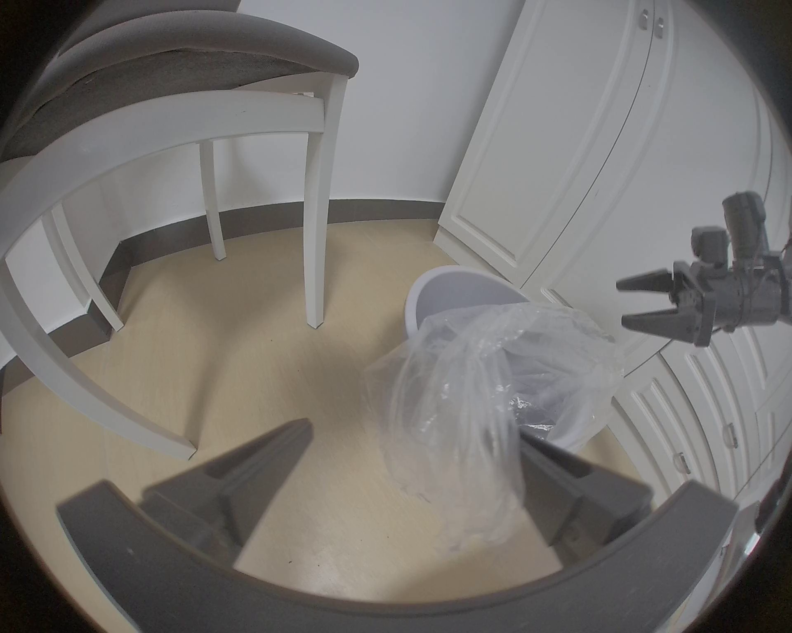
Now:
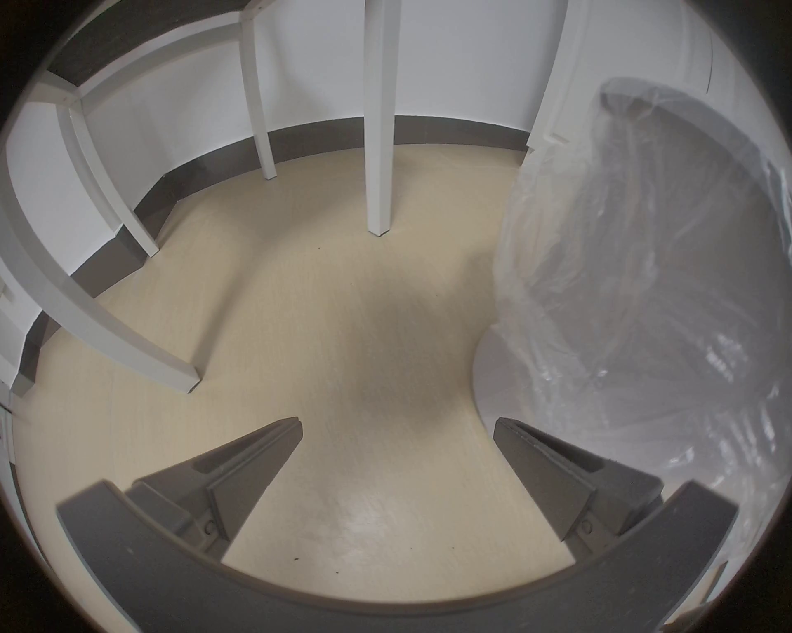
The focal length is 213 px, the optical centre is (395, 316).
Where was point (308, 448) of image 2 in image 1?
[286, 486]
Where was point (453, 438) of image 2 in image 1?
[375, 468]
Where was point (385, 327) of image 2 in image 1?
[324, 402]
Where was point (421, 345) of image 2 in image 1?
[349, 411]
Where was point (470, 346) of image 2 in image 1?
[382, 408]
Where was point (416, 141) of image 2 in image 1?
[346, 219]
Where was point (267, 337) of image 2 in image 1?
[243, 414]
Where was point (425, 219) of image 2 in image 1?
[350, 309]
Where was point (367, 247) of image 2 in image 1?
[307, 338]
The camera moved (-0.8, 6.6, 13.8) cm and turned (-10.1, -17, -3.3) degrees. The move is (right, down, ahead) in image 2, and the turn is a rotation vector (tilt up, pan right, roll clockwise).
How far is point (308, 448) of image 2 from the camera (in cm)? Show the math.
Match in image 1: (286, 486)
Lens distortion: too large to triangulate
Depth by eye: about 17.1 cm
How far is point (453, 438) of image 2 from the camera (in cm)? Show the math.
Match in image 1: (375, 468)
Lens distortion: too large to triangulate
Depth by eye: about 18.4 cm
